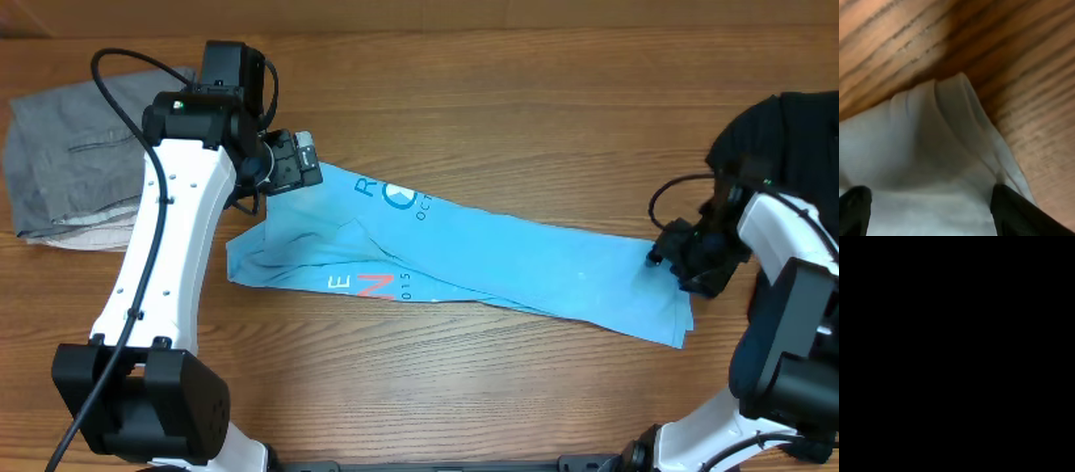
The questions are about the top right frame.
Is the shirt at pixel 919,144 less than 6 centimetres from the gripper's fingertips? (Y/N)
Y
